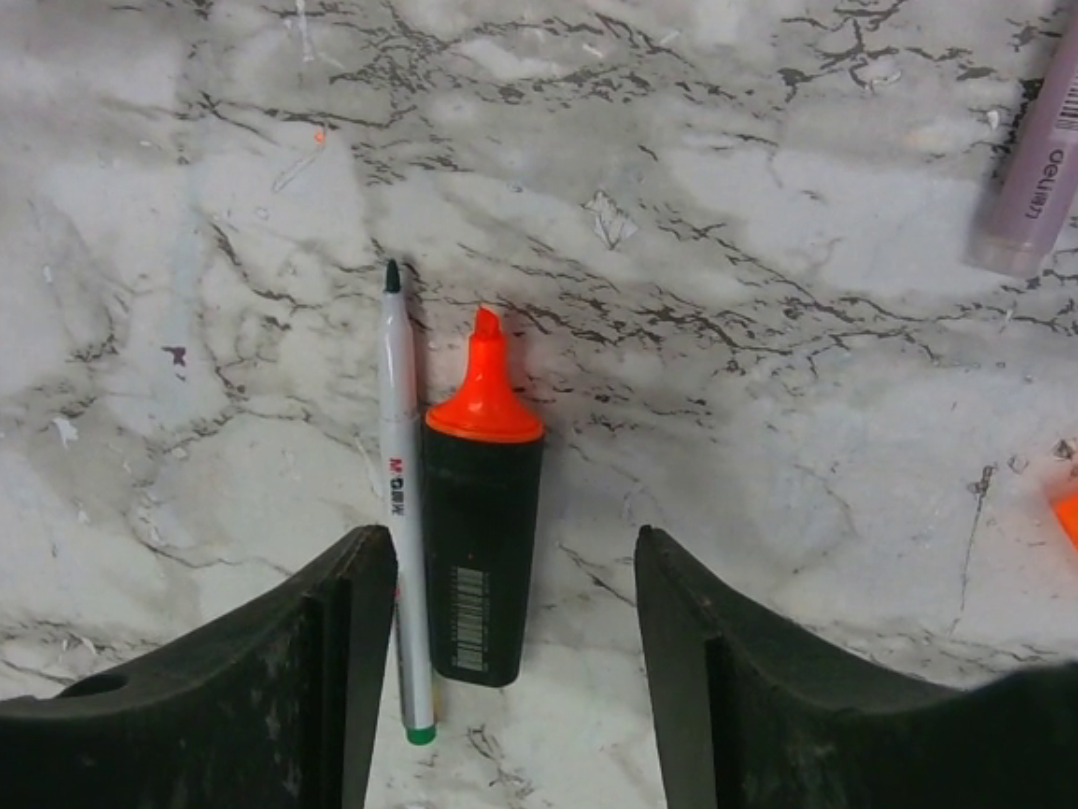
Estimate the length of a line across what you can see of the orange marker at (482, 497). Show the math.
Actual size: about 2.7 cm
Opposite edges: (425, 497), (537, 497)
Apparent size = 537 - 425 = 112 px
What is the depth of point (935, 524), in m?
0.17
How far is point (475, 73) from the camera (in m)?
0.15
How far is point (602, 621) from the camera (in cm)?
19.2
